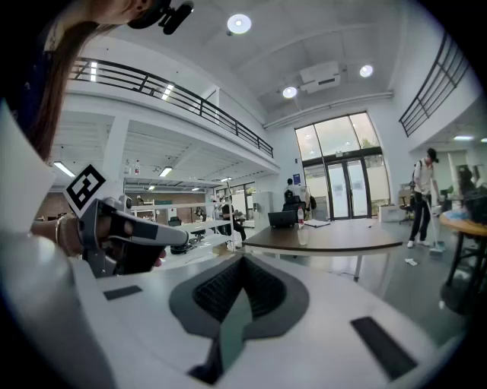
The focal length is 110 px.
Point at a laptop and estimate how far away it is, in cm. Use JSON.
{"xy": [284, 219], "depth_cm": 128.2}
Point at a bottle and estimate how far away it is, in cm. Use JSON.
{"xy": [300, 210], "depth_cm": 126.1}
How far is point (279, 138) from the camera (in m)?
4.998
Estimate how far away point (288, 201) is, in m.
2.396
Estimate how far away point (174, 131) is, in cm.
164.1
